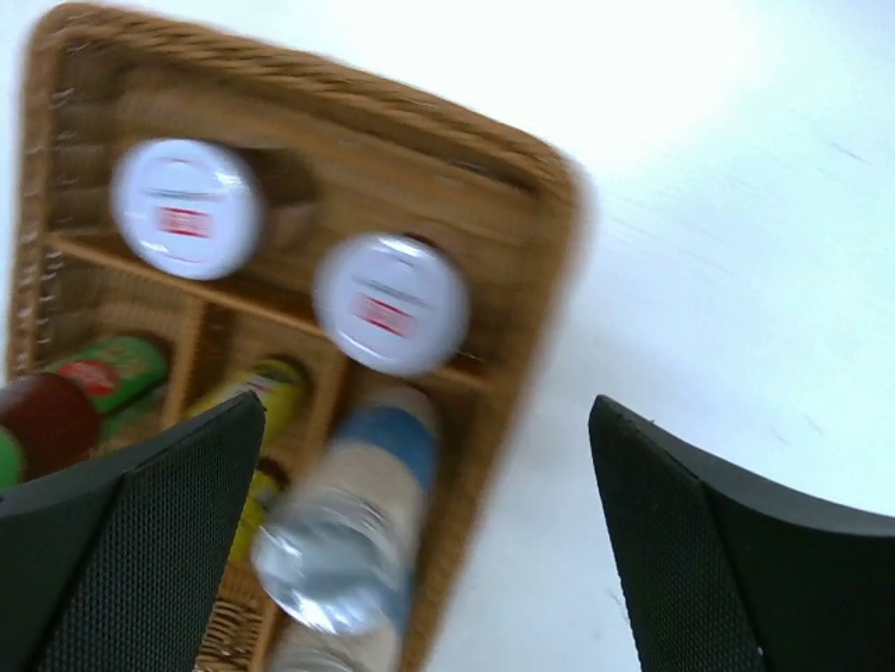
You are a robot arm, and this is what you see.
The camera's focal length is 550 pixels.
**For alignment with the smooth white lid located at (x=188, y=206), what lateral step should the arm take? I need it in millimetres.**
left 108

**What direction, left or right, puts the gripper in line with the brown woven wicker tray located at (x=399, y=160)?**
left

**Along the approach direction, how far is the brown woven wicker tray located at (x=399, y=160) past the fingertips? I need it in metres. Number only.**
0.201

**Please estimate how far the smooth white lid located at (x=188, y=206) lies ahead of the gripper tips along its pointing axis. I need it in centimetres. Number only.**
11.5

